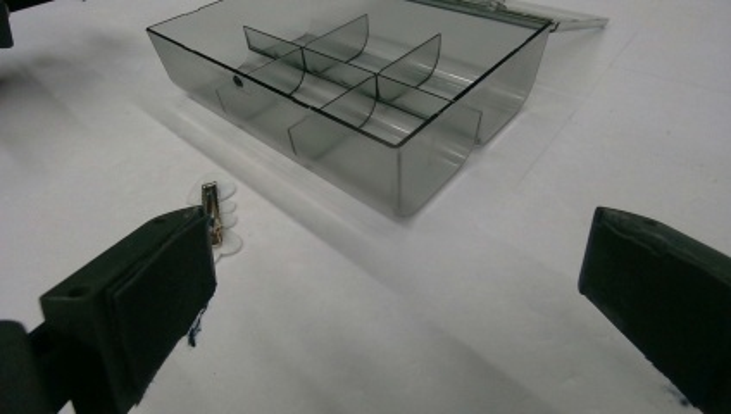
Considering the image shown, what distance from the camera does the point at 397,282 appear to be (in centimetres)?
13.9

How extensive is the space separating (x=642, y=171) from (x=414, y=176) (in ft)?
0.363

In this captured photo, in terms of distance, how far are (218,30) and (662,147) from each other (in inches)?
10.20

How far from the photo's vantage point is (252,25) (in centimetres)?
25.6

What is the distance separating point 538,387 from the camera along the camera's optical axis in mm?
112

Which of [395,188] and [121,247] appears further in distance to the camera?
[395,188]

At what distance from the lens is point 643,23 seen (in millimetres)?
267

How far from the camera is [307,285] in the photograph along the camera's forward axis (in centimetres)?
14.1

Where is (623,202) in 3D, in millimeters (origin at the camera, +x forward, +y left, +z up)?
(157, -109, 2)

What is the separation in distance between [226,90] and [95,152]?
9.2 cm

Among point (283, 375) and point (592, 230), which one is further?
point (283, 375)

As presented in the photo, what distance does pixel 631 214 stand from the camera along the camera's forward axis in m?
0.076

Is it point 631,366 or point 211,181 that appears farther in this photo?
point 211,181

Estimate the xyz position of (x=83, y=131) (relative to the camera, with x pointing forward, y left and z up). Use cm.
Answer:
(22.6, 17.1, 4.5)

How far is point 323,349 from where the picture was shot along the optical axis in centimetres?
12.5

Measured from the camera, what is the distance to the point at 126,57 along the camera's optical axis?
0.293 m

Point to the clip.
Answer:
(211, 207)

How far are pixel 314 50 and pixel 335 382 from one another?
19.1 cm
